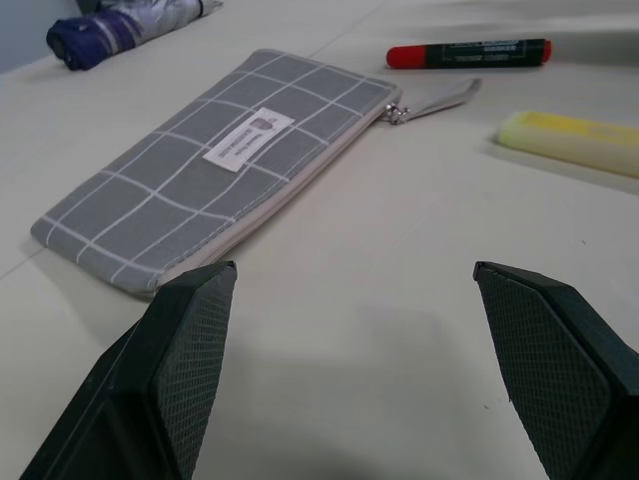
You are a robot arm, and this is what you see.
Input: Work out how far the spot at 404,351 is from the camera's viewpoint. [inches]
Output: 5.1
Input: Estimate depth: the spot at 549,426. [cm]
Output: 7.0
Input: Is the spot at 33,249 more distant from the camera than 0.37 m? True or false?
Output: False
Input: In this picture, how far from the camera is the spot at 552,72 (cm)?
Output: 28.0
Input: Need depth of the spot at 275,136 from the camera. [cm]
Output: 23.1
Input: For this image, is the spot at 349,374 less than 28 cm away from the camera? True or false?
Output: True
